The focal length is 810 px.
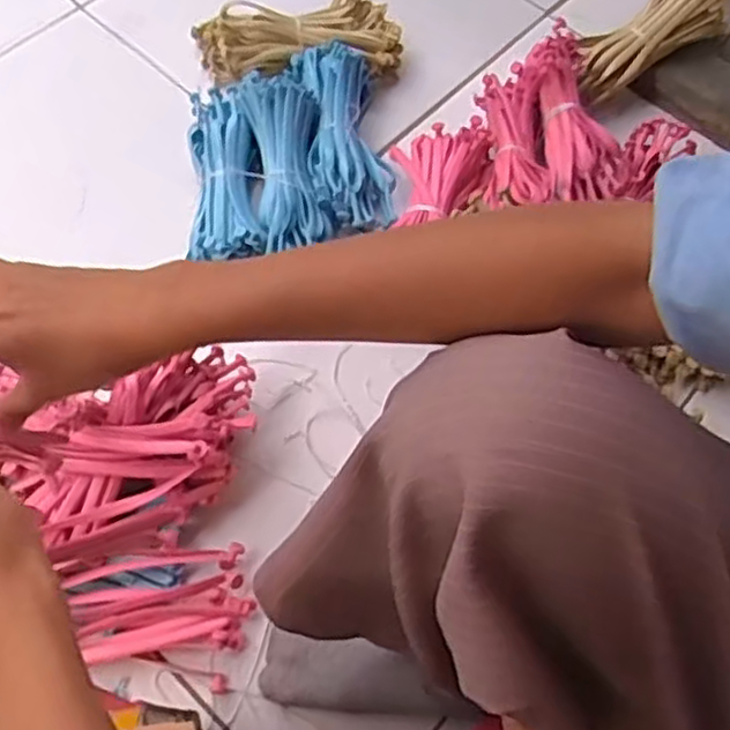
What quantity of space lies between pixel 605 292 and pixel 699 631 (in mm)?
144

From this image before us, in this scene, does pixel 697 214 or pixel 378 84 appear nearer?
pixel 697 214

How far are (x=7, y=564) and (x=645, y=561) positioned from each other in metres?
0.231

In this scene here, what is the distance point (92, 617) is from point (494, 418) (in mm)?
447

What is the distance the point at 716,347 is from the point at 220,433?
43.3 cm

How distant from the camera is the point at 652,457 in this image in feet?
1.024

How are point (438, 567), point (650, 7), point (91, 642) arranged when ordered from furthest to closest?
point (650, 7), point (91, 642), point (438, 567)

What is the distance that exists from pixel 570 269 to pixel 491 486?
94 mm

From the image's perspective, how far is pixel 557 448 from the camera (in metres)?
0.300

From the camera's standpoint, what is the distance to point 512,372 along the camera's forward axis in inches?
12.41

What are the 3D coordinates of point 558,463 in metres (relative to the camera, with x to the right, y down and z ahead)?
(0.071, 0.035, 0.299)

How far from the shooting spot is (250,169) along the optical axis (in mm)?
784

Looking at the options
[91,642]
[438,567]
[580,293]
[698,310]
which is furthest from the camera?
[91,642]

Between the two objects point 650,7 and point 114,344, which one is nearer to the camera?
point 114,344

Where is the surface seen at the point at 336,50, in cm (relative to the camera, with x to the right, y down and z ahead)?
(-2.9, -32.4, 80.8)

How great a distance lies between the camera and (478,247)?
0.332 meters

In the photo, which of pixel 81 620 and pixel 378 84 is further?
pixel 378 84

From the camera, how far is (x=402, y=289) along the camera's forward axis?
0.342 metres

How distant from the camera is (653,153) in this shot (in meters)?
0.790

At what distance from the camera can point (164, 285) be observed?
13.81 inches

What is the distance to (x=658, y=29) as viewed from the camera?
0.827 meters

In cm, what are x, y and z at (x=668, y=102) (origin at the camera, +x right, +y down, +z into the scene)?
(33.5, -29.1, 87.0)

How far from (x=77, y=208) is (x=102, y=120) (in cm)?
9.4
